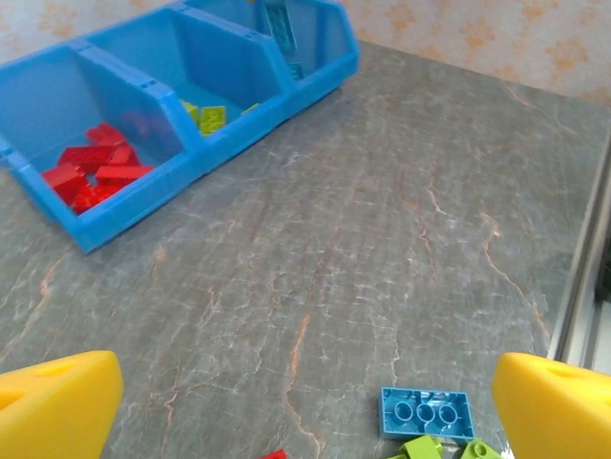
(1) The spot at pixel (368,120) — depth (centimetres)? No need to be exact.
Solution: About 54cm.
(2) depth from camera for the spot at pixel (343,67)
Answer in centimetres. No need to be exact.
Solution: Close to 55cm.
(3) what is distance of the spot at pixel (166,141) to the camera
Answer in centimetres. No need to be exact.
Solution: The spot at pixel (166,141) sits about 42cm away.
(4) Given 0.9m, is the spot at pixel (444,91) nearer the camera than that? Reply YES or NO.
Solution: YES
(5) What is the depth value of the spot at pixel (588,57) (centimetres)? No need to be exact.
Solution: Its depth is about 57cm.
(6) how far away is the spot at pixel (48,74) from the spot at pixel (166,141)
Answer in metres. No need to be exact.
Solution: It comes to 0.19m.
